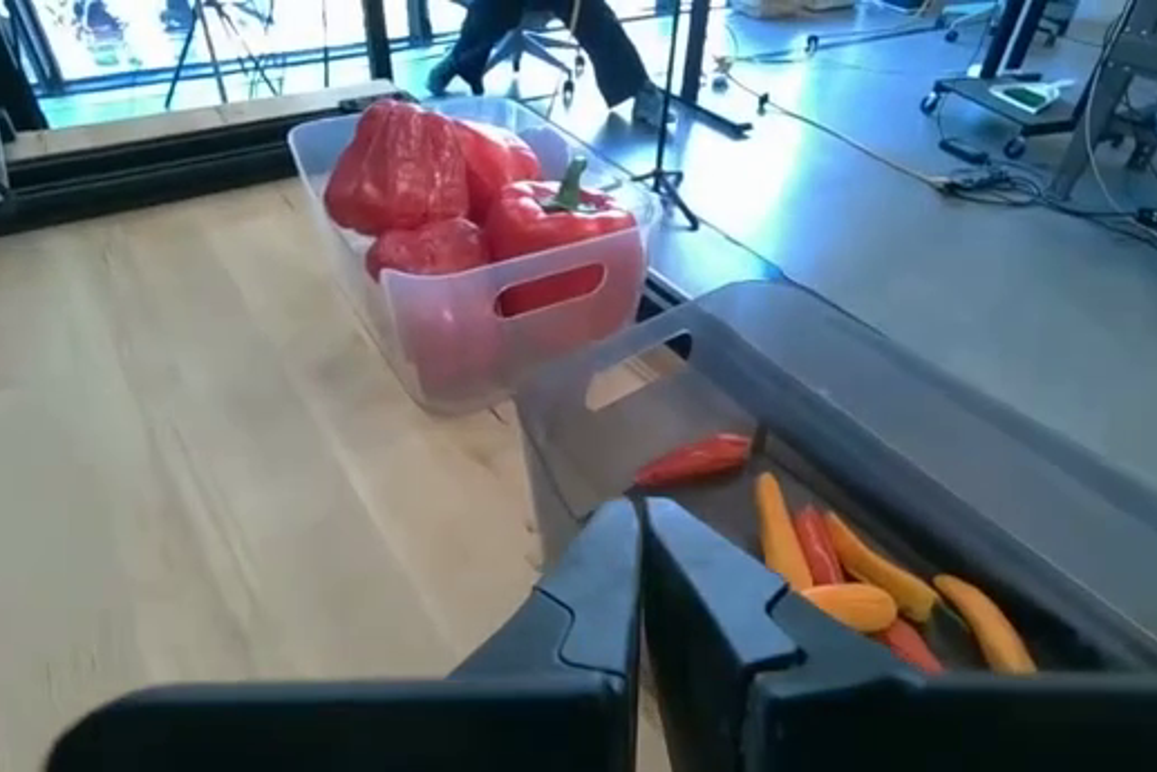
Edge to edge, how wide is the red bell pepper at (397,189)? (in centimetres) No need to be exact. Don't use digits.
Six centimetres.

